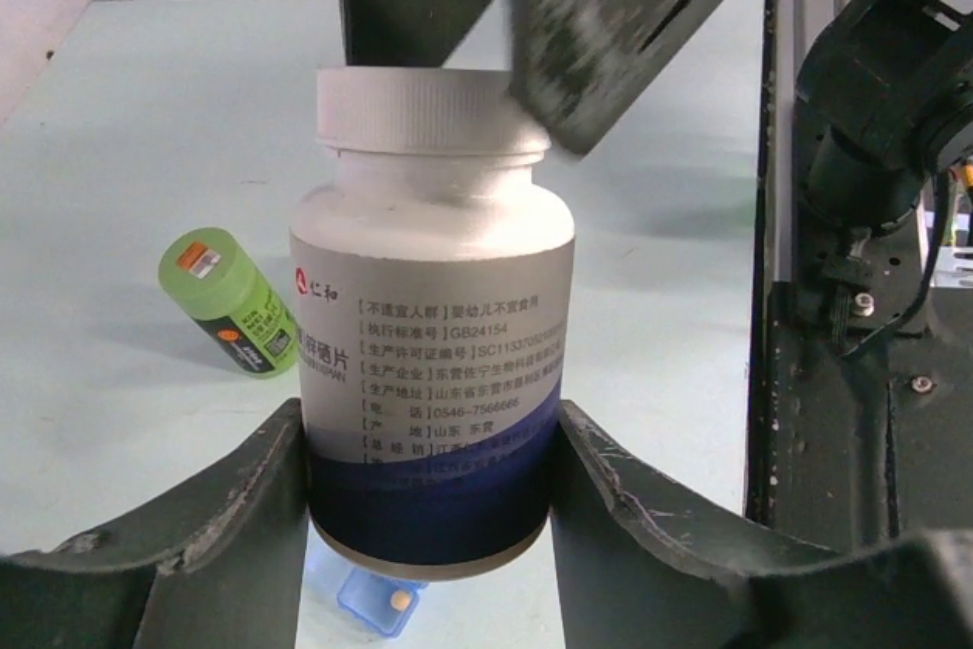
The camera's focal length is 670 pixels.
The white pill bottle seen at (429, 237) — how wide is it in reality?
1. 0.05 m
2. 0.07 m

1. 0.05 m

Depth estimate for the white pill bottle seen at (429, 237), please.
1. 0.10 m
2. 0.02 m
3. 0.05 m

1. 0.10 m

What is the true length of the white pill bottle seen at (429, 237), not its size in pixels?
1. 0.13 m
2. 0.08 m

2. 0.08 m

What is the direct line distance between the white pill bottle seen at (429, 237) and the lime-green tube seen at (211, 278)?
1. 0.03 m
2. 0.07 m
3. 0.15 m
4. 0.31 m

4. 0.31 m

